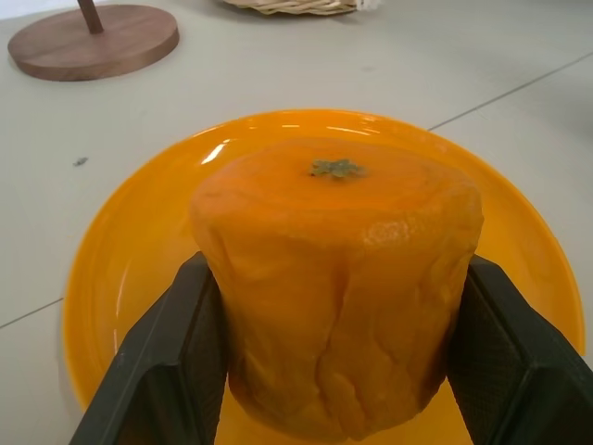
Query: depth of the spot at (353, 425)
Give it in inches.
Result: Measured from the camera, the spot at (353, 425) is 2.7 inches away.
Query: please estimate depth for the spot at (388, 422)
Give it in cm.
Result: From where the picture was taken, the spot at (388, 422) is about 7.1 centimetres away.
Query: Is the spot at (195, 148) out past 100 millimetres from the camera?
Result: Yes
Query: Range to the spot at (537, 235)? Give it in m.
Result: In this image, the depth of the spot at (537, 235) is roughly 0.158 metres.
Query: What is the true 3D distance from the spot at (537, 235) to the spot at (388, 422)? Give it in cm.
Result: The real-world distance between the spot at (537, 235) and the spot at (388, 422) is approximately 12.8 centimetres.
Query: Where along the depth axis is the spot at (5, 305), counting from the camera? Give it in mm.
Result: The distance from the camera to the spot at (5, 305) is 158 millimetres.
